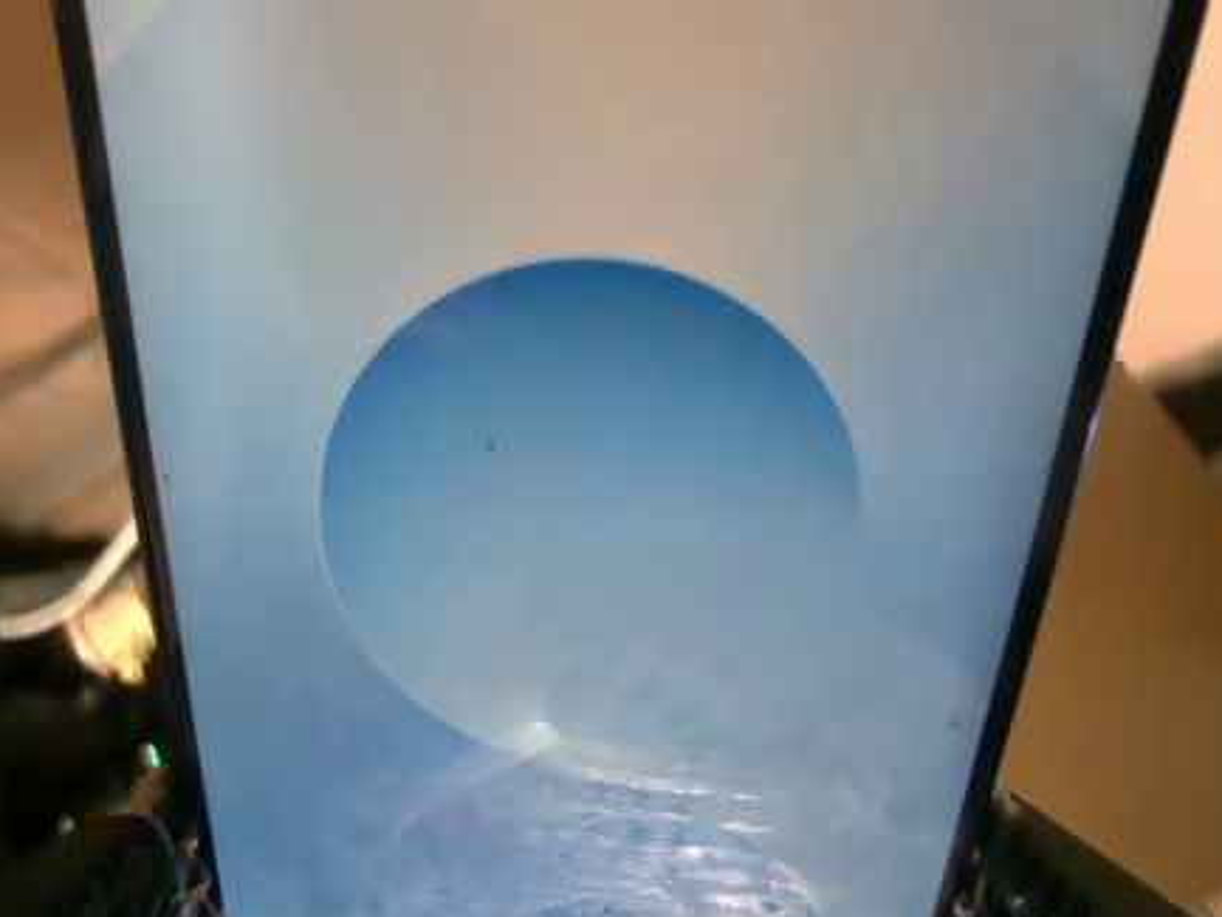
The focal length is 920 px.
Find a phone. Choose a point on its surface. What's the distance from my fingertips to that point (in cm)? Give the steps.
Where the fingertips would meet: pixel (579, 833), depth ~ 9.5 cm
Phone: pixel (616, 286), depth ~ 7.3 cm
Forward = object depth - fingertip depth = 7.3 - 9.5 = -2.2 cm
Right of the fingertips ~ 0.3 cm
Down from the fingertips ~ -5.1 cm
Straight-line distance = sqrt(forward**2 + right**2 + down**2) = sqrt((-2.2)**2 + 0.3**2 + (-5.1)**2) = 5.6 cm
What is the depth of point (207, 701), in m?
0.087
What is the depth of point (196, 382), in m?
0.076
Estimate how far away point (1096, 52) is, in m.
0.066
